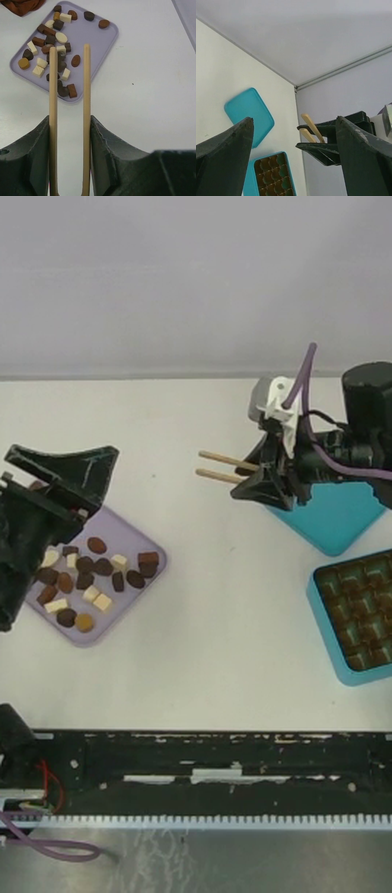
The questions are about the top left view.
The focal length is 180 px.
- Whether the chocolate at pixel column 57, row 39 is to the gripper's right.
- Nope
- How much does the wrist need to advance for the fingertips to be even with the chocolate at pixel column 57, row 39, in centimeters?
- 37.5 cm
